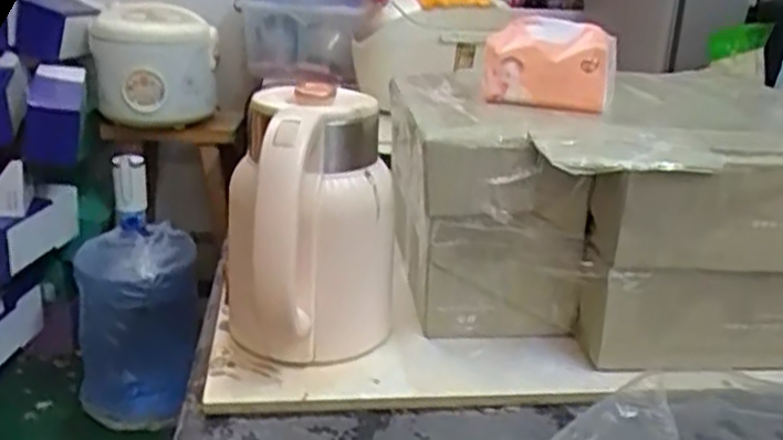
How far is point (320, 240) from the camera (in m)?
0.602
